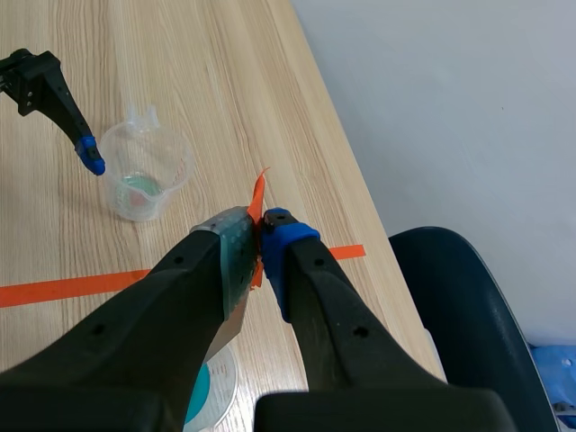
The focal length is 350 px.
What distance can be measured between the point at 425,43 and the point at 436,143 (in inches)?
11.46

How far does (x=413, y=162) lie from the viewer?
3.557 feet

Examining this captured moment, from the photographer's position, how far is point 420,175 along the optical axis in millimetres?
1115

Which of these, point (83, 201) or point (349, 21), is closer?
point (83, 201)

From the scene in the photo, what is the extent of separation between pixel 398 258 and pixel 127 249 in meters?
0.444

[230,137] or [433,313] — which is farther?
[433,313]

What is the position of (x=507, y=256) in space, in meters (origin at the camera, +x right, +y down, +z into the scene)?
(0.777, 0.153, 1.267)

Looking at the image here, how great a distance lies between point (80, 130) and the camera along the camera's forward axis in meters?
0.264

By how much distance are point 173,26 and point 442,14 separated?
576 millimetres

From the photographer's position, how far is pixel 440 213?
3.968 feet

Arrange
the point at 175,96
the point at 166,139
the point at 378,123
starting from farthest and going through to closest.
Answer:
the point at 378,123
the point at 175,96
the point at 166,139

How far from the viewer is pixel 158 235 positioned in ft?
1.389

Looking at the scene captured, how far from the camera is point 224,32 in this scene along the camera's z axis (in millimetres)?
650

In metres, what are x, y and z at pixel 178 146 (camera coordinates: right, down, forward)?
(-0.161, -0.095, 0.494)

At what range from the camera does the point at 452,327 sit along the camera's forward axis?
56.8 centimetres

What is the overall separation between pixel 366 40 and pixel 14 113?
741 mm

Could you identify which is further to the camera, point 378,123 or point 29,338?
point 378,123

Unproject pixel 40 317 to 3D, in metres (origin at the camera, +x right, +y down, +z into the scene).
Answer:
(-0.242, 0.099, 0.333)

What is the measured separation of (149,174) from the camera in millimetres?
453

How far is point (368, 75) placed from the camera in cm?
91.9

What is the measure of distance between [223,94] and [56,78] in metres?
0.350

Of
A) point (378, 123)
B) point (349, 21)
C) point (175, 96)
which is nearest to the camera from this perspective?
point (175, 96)

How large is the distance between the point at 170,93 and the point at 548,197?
107.6cm
